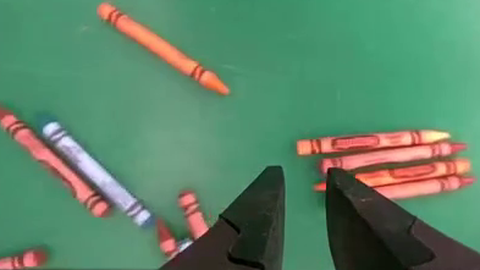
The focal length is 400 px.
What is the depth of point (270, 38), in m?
0.247
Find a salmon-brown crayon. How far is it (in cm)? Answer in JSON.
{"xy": [12, 125], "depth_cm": 22.1}
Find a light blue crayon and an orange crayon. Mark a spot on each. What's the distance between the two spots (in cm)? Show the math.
Light blue crayon: at (61, 141), depth ≈ 22.1 cm
Orange crayon: at (132, 28), depth ≈ 23.5 cm
Offset in the image plane ≈ 7.5 cm
Depth offset = 23.5 - 22.1 = 1.4 cm
Straight-line distance = √(offset in the image plane² + depth offset²) = √(7.5² + 1.4²) = 7.6 cm
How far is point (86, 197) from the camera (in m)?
0.217
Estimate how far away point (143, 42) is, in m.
0.236
